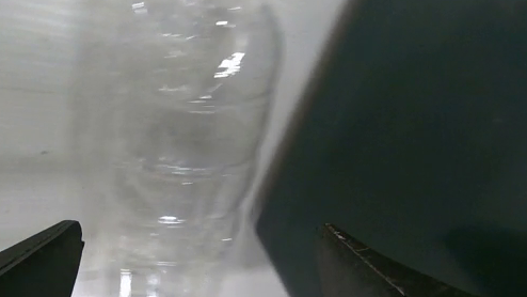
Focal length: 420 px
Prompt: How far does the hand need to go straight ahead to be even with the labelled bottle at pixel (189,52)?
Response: 7.6 cm

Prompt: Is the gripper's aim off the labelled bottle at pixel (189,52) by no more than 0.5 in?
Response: No

